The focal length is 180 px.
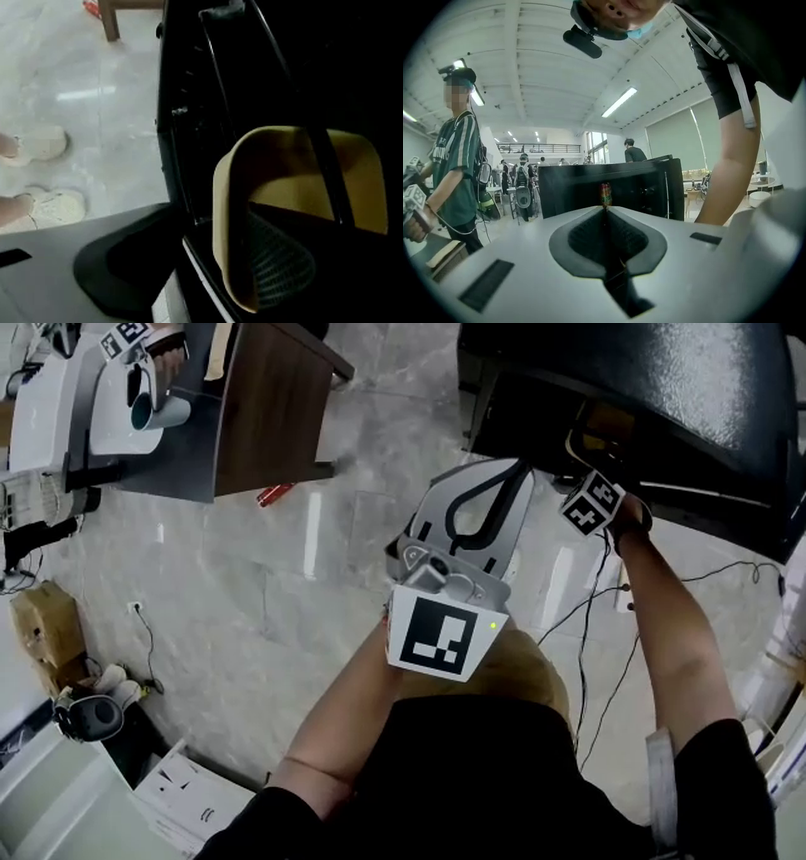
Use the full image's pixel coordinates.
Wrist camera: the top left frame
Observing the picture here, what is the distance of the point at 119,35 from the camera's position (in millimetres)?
790

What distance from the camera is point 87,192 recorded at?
73.5 cm

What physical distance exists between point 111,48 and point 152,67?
24.9 centimetres

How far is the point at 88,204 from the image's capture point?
733mm

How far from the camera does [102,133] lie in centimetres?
76.5

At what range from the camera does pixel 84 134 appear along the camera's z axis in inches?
29.35

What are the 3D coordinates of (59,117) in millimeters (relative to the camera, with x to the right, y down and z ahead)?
(-655, -163, 721)

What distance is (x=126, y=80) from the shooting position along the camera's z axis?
80.4 cm

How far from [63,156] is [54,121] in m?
0.17

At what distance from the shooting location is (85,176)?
0.74 metres

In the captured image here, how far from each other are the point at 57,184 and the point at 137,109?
1.600 ft

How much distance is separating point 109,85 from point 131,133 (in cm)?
26.9

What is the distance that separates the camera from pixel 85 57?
2.490ft

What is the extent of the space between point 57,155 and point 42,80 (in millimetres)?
400

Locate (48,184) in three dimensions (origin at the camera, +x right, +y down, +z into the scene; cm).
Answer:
(-65.5, 13.5, 69.7)

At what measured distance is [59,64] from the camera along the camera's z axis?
2.383 ft

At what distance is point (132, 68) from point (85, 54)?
11.02 inches

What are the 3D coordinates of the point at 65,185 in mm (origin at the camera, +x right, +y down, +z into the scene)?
(-573, 130, 714)
